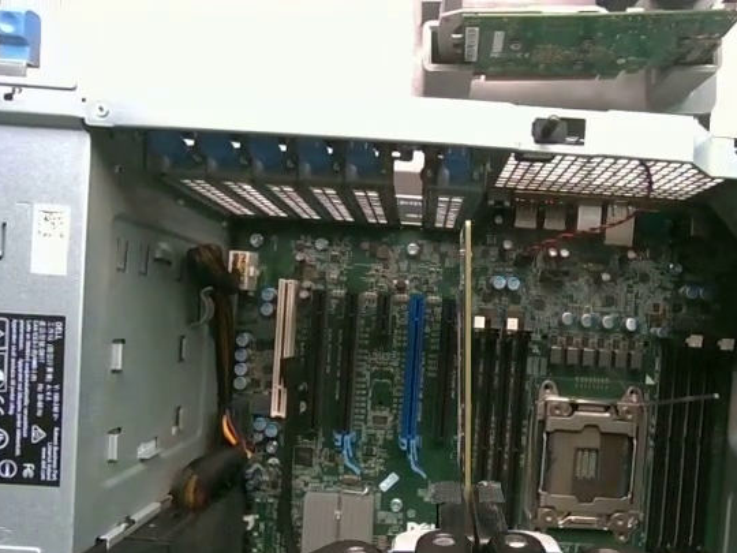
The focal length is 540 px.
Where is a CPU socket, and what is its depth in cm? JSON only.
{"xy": [587, 443], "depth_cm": 34.6}
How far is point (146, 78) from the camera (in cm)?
35.6
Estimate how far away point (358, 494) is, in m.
0.343
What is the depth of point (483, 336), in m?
0.342
